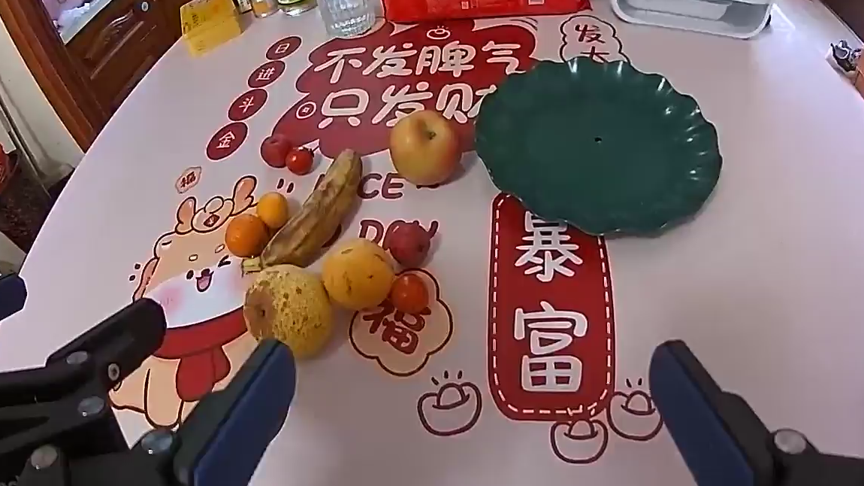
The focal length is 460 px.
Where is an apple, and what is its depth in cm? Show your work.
Pixel: (426, 148)
Opposite edges: (424, 109), (428, 186)
Size in the image = √((428 - 424)² + (186 - 109)²) = 77 px
Physical size ≈ 6.9 cm
Depth = focal length × physical size / size in the image = 460 × 6.9 / 77 = 41.2 cm
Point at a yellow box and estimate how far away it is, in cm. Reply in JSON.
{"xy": [212, 20], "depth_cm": 63.1}
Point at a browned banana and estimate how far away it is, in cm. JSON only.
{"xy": [315, 212], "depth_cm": 37.4}
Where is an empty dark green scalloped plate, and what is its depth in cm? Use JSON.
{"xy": [595, 144], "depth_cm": 43.4}
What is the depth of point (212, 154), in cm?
48.4
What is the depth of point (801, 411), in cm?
26.5
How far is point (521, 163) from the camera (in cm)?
41.8
